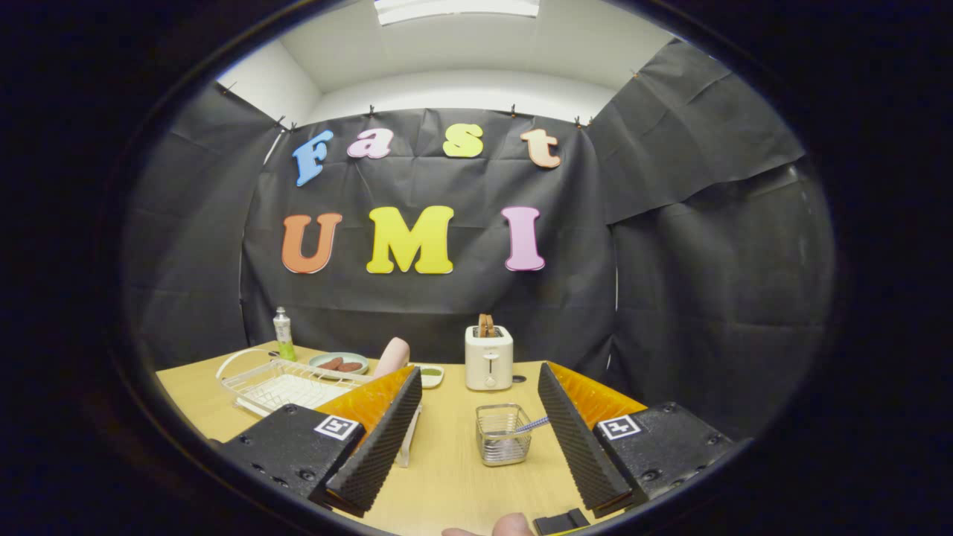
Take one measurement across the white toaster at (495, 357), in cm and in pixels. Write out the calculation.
True size ≈ 11.8 cm
Endpoints: (464, 357), (512, 357)
Size in pixels = 512 − 464 = 48 px
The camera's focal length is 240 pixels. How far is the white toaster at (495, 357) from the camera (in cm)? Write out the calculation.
Depth = focal length × true size ÷ size in pixels = 240 × 11.8 ÷ 48 = 59.0 cm
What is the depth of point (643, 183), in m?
0.70
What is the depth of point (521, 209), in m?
0.95
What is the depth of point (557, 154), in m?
0.99
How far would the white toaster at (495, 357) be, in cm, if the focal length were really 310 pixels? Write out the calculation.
Depth = focal length × true size ÷ size in pixels = 310 × 11.8 ÷ 48 = 76.2 cm
